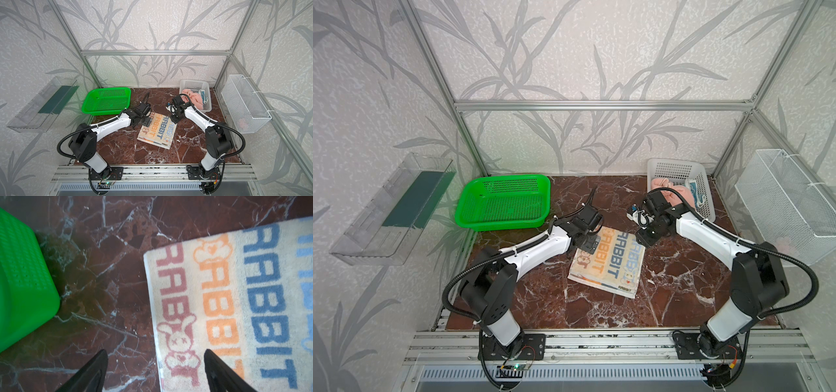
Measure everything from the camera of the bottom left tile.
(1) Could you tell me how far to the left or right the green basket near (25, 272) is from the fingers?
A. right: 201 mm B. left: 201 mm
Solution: B
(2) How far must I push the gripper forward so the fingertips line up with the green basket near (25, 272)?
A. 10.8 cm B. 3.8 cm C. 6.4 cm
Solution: A
